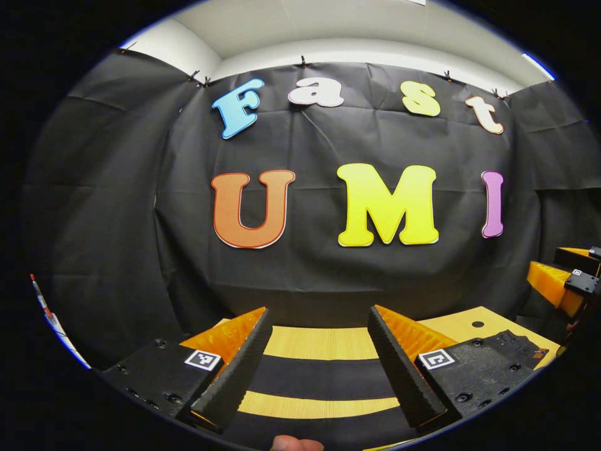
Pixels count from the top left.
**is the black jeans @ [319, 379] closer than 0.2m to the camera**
No

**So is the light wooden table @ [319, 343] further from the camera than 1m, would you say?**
No

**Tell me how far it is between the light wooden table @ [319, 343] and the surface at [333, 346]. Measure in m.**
~0.043m

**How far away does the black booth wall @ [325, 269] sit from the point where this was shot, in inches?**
~23.2in

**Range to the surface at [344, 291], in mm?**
~575mm

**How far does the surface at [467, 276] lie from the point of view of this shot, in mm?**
~520mm

